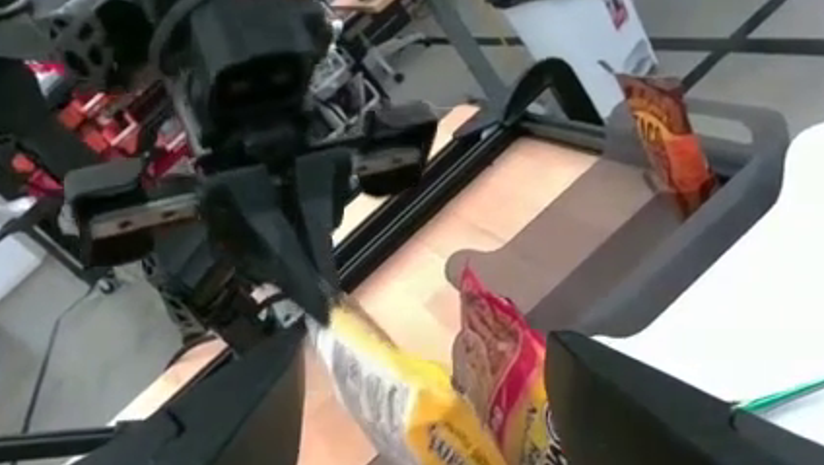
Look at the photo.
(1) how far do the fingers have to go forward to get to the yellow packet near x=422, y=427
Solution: 9 cm.
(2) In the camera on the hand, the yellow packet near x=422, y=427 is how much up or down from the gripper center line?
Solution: Down: 8 cm.
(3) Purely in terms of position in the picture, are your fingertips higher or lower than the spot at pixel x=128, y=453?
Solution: Higher.
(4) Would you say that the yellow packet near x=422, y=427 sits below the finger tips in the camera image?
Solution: Yes.
